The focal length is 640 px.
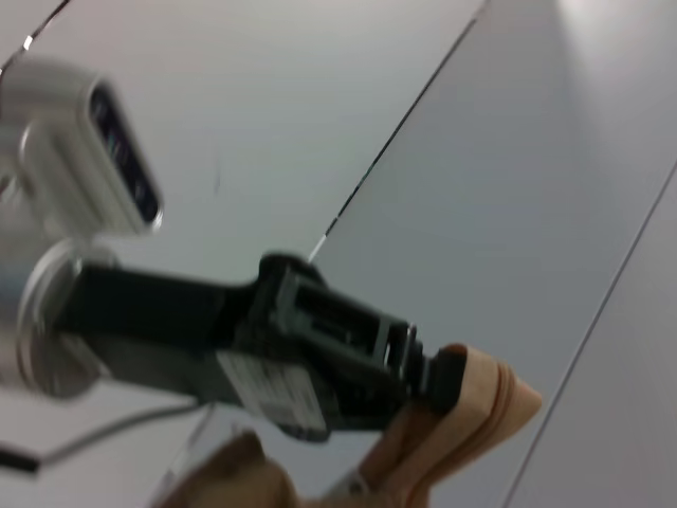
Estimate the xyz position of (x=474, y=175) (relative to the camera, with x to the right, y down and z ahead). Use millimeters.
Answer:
(150, -94, 747)

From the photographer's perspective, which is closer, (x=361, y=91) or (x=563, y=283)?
(x=563, y=283)

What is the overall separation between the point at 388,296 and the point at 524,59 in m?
0.35

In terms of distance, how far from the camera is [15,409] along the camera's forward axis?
689mm

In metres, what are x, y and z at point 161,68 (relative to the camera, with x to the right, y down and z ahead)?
(-0.200, -0.204, 0.701)

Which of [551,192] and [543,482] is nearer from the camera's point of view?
[543,482]

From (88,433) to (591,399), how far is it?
0.54 m

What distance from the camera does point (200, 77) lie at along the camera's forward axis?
0.72m

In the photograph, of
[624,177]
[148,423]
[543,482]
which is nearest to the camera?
[543,482]

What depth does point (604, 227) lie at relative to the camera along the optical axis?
2.014 feet

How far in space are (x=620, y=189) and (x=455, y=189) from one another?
0.19m

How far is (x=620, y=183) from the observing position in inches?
24.82

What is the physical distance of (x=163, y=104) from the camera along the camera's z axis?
27.93 inches

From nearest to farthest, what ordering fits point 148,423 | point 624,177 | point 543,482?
point 543,482
point 624,177
point 148,423

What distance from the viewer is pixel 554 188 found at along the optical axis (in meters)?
0.67

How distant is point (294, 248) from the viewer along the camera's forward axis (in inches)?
32.58

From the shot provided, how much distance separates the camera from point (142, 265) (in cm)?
73.3

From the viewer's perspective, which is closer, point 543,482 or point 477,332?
point 543,482

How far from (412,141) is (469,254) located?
219mm

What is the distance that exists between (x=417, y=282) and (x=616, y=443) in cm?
26.7

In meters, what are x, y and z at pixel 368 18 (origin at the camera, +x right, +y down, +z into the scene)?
(0.029, -0.301, 0.819)

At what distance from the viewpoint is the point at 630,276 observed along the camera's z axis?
0.57 m

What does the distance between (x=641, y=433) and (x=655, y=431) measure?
0.01m
